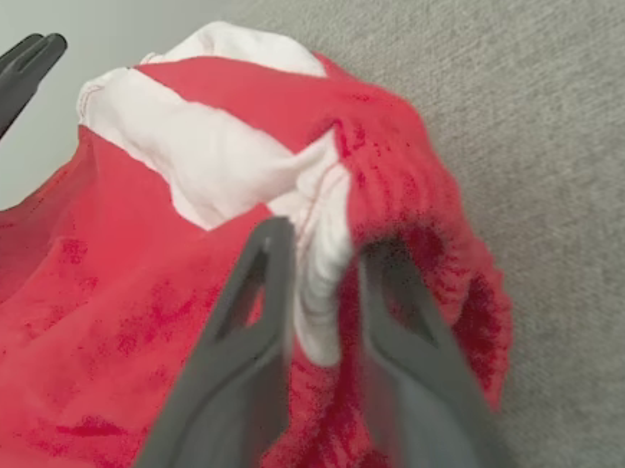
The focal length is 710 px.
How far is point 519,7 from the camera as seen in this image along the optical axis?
168mm

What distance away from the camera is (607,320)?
4.69 inches

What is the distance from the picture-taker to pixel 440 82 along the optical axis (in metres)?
0.18

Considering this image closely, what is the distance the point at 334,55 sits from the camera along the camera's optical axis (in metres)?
0.23

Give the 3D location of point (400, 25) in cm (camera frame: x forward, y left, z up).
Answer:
(20.6, -2.6, 6.2)

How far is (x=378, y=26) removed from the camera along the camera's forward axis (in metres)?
0.21

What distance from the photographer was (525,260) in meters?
0.14

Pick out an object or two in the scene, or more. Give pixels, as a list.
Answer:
- garment (72, 359)

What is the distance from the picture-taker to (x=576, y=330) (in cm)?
12.2

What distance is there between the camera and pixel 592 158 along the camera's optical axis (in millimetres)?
134
